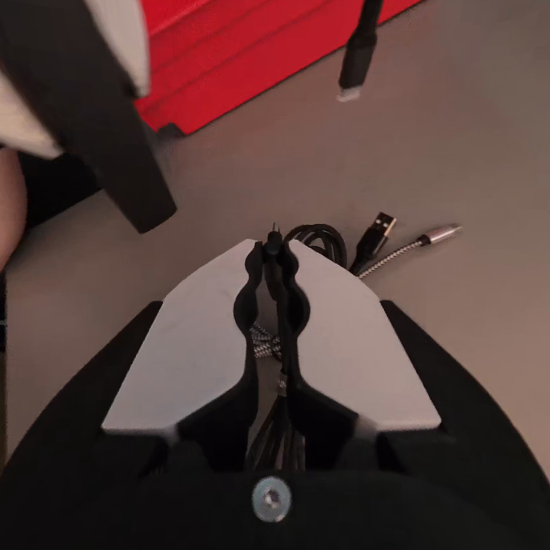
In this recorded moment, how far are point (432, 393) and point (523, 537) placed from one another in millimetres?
25

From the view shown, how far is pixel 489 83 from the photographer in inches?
9.87

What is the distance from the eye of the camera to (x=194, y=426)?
6.6cm

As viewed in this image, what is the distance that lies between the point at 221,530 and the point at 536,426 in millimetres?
210

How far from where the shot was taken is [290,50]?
0.28 m

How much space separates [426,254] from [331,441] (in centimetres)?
19.0

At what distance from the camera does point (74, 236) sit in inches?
13.76

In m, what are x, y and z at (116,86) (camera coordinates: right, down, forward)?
(-0.040, -0.048, 0.084)

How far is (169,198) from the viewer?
0.465ft

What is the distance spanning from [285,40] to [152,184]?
223 millimetres

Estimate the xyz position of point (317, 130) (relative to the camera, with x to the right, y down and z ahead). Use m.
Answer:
(0.037, -0.127, 0.289)

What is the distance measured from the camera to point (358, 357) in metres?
0.08

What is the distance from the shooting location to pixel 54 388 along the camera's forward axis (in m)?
0.30

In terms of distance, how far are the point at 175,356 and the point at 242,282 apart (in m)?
0.03

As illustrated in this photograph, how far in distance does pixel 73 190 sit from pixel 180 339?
1.142 feet

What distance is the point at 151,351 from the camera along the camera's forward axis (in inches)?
3.17

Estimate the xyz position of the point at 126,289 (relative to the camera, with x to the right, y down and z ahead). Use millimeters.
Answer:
(-135, 12, 308)

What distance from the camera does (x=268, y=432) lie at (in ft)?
0.73
